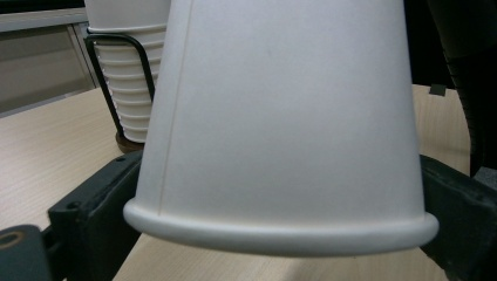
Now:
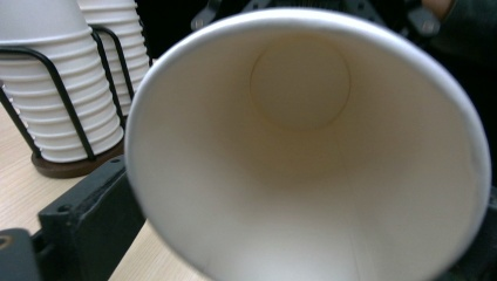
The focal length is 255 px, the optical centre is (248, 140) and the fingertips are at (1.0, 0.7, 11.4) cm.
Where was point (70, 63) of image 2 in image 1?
[158, 51]
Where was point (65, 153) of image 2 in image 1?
[143, 135]
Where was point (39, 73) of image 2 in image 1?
[132, 58]
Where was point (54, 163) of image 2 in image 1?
[133, 142]
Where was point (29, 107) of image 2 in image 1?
[120, 89]
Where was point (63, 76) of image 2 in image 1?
[151, 62]
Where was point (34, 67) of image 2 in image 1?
[129, 52]
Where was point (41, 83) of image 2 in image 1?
[133, 68]
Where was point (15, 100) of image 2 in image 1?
[110, 82]
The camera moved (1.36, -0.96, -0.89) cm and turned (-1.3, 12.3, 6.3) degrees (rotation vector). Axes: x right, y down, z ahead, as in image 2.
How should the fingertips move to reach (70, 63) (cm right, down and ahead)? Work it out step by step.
In image 1: (158, 51)
Lens distortion: small
With the camera's turn undone = (158, 51) rotated by (1.3, -12.3, -6.3) degrees = (78, 49)
Shift in y = 49 − 63 = -14 px
Pixels from centre = 49 − 140 = -91 px
Depth = (focal length × move down − pixels from centre × move ahead) ÷ shift = (255 × (-0.96) − (-91) × (-0.89)) ÷ (-14) = (-244.8 − 80.99) ÷ (-14) = -325.79 ÷ (-14) = 23.3 cm
Right of the camera ≈ -16.4 cm
Down from the camera ≈ -7.1 cm
From the fingertips = (right, down, depth) − fingertips = (-16.4, -7.1, 23.3) − (1.0, 0.7, 11.4) = (-17.4, -7.8, 11.9) cm
Between the fingers? no
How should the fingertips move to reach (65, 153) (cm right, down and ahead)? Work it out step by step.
In image 1: (143, 135)
Lens distortion: small
With the camera's turn undone = (143, 135) rotated by (1.3, -12.3, -6.3) degrees = (71, 144)
Shift in y = 144 − 153 = -9 px, too small to triangulate
Depth ≈ 26.2 cm
Right of the camera ≈ -19.1 cm
Down from the camera ≈ 1.4 cm
From the fingertips = (right, down, depth) − fingertips = (-19.1, 1.4, 26.2) − (1.0, 0.7, 11.4) = (-20.1, 0.7, 14.8) cm
Between the fingers? no
